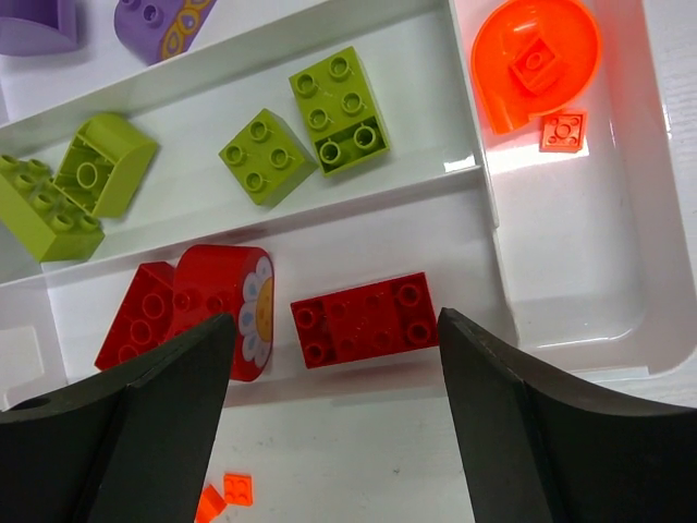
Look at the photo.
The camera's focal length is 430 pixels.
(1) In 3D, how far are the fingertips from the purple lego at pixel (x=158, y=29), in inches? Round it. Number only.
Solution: 7
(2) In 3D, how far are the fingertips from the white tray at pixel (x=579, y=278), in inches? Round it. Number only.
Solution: 4
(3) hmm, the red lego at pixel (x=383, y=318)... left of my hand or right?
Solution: right
